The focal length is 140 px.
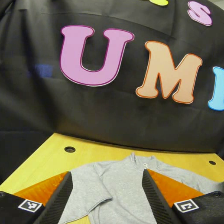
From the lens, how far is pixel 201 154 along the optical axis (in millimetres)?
718

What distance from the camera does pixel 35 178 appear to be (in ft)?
1.233

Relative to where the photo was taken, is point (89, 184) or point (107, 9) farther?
point (107, 9)

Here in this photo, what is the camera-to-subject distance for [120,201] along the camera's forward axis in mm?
343

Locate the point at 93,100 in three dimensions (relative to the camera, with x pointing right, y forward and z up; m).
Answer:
(-0.088, 0.663, 0.064)

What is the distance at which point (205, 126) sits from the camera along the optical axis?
2.197 ft

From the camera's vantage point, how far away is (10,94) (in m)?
0.560

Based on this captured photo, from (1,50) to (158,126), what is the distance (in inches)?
36.60

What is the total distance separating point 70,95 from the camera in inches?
25.77

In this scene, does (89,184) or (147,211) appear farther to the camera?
(89,184)

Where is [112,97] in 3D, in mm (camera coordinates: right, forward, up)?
(2, 655, 75)

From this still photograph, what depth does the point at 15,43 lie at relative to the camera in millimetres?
482

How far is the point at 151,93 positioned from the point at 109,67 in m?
0.245

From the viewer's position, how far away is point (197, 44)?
0.555m

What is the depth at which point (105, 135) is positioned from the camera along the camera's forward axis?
71.9 centimetres

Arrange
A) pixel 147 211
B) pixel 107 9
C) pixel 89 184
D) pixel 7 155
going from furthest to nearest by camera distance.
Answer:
pixel 7 155
pixel 107 9
pixel 89 184
pixel 147 211

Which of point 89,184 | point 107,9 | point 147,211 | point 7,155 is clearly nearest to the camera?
point 147,211

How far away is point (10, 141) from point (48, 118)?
279mm

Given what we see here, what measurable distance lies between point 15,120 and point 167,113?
2.607 ft

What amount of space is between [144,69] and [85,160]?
21.03 inches

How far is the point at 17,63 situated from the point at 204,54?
3.209 feet

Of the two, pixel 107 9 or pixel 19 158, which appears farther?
pixel 19 158

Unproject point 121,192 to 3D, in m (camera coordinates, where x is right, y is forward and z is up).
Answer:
(0.033, 0.384, -0.298)
